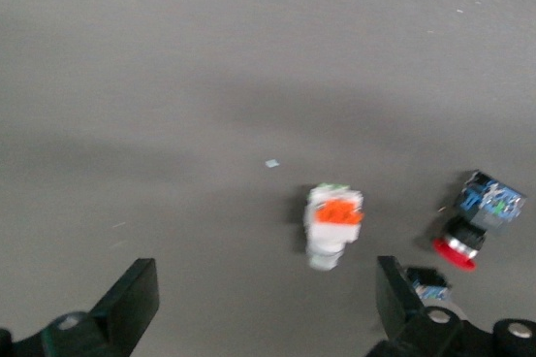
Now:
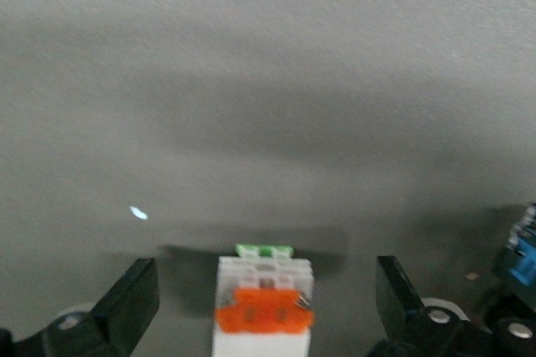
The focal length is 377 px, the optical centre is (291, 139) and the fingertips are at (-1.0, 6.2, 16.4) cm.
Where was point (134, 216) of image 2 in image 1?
[269, 166]
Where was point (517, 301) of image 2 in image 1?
[463, 220]
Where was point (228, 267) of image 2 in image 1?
[319, 191]
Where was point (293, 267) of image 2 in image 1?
[352, 193]
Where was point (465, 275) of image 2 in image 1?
[439, 209]
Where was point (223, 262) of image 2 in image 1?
[314, 190]
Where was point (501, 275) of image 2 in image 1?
[457, 207]
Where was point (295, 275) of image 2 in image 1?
[353, 197]
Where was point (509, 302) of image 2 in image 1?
[460, 221]
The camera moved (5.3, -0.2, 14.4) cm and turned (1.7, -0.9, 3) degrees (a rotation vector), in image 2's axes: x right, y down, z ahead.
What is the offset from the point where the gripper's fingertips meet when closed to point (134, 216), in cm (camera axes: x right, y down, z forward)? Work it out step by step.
Same point in image 1: (269, 166)
Lens distortion: small
Corrected for the turn = (269, 166) rotated by (-1.7, 0.9, -3) degrees = (277, 178)
Shift in x = 277 - 134 = 143 px
Pixels from centre = 277 - 291 = -14 px
Depth = (focal length · move right - pixels from centre · move ahead) / shift = (377 · 5.3 - (-14) · 14.4) / 143 = (1998.1 - (-201.6)) / 143 = 2199.7 / 143 = 15.4 cm
Right of the camera = (x - centre x) · depth / focal length = (134 - 291) · 15.4 / 377 = -6.4 cm
Down from the camera = (y - centre y) · depth / focal length = (216 - 139) · 15.4 / 377 = 3.1 cm
From the fingertips = (right, down, depth) - fingertips = (-6.4, 3.1, 15.4) - (-1.0, 6.2, 16.4) = (-5.4, -3.1, -1.0) cm
Is that point where the fingertips would close? no
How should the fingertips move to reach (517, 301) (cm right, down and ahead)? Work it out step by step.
Same point in image 1: (463, 220)
Lens distortion: small
Corrected for the turn = (463, 220) rotated by (-1.7, 0.9, -3) degrees = (476, 223)
Shift in y = 223 - 301 = -78 px
Pixels from centre = 223 - 139 = 84 px
Depth = (focal length · move down - pixels from centre · move ahead) / shift = (377 · (-0.2) - 84 · 14.4) / (-78) = (-75.4 - 1209.6) / (-78) = -1285 / (-78) = 16.5 cm
Right of the camera = (x - centre x) · depth / focal length = (517 - 291) · 16.5 / 377 = 9.9 cm
Down from the camera = (y - centre y) · depth / focal length = (301 - 139) · 16.5 / 377 = 7.1 cm
From the fingertips = (right, down, depth) - fingertips = (9.9, 7.1, 16.5) - (-1.0, 6.2, 16.4) = (10.9, 0.9, 0.1) cm
Is that point where the fingertips would close? no
